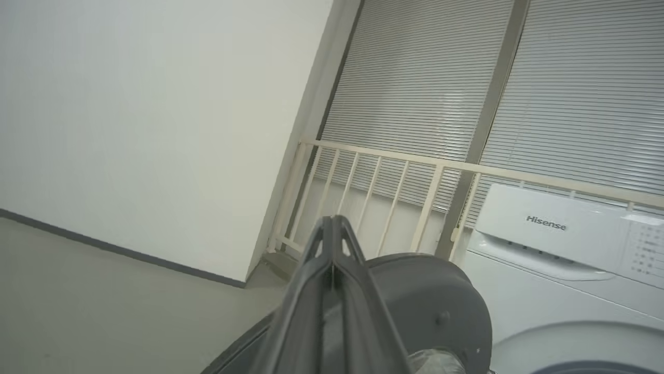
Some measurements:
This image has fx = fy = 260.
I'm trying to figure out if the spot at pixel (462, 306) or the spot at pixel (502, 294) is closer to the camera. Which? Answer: spot at pixel (462, 306)
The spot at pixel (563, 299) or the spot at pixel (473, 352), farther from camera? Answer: spot at pixel (563, 299)
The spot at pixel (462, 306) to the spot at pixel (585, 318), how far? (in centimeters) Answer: 24.1
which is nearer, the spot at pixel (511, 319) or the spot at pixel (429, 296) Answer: spot at pixel (429, 296)
